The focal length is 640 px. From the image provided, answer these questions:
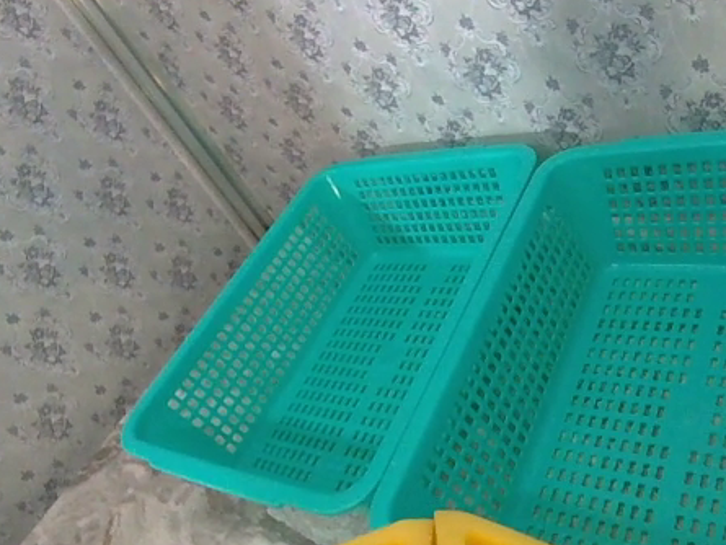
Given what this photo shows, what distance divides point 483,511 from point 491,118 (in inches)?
13.64

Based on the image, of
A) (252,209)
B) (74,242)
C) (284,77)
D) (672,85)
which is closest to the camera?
(672,85)

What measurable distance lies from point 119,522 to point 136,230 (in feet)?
1.142

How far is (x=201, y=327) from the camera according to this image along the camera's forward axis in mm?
580

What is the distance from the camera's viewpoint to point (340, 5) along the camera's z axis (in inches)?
22.80

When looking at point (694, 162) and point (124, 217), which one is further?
point (124, 217)

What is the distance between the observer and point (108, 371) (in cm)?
78.3

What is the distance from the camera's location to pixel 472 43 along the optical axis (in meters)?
0.533

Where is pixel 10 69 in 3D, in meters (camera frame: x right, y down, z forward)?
(-0.358, -0.207, 0.696)

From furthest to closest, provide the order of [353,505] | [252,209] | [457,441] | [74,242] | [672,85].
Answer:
[252,209] → [74,242] → [672,85] → [457,441] → [353,505]

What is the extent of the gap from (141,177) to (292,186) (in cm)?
18.1

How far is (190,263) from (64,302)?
0.165 m

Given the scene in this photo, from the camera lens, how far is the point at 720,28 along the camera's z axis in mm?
417

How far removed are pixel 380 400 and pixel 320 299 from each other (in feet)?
0.495

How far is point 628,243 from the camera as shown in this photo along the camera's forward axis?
1.699 ft

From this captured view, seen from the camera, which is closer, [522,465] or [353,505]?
[353,505]

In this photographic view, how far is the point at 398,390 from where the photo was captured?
0.552m

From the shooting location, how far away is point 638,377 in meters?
0.444

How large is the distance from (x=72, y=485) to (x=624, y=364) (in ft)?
1.870

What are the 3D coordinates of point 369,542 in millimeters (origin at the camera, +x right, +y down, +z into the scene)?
(1, 35, 81)

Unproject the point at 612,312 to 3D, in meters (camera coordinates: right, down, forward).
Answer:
(0.202, 0.032, 0.498)

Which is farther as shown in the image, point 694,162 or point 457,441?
point 694,162

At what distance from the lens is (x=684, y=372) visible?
42.9cm
